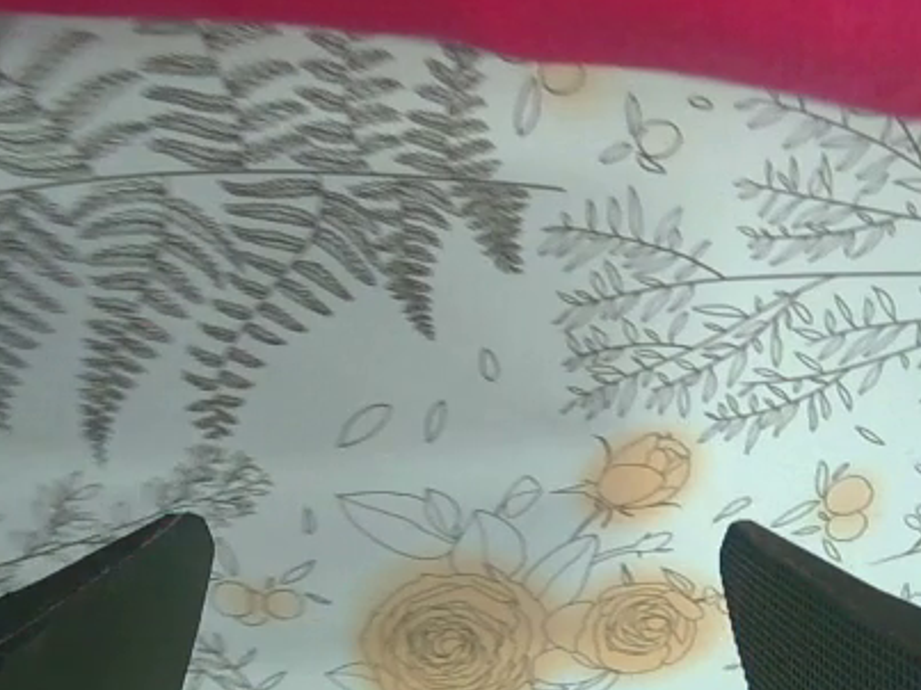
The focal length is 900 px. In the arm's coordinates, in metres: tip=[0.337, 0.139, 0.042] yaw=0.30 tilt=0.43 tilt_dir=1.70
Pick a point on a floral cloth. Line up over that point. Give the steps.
Floral cloth: pixel (471, 327)
Where the gripper would land: (449, 456)
Gap right in the image ≈ 0.004 m
Gap up in the image ≈ 0.026 m
Image right, in the arm's axes = (cos(yaw), sin(yaw)) = (cos(0.30), sin(0.30)) = (0.955, 0.296)
Image up, in the arm's axes = (-sin(yaw), cos(yaw)) = (-0.296, 0.955)
Move = gap right × image right + gap up × image up = 0.004 × (0.955, 0.296) + 0.026 × (-0.296, 0.955) = (-0.004, 0.026) m
Target = tip + move = (0.337, 0.139) + (-0.004, 0.026) = (0.333, 0.165) m
Distance to move = √((-0.004)² + 0.026²) = 0.026 m
Lined up before moving (within 0.02 m)? 0.026 ≥ 0.02, so no
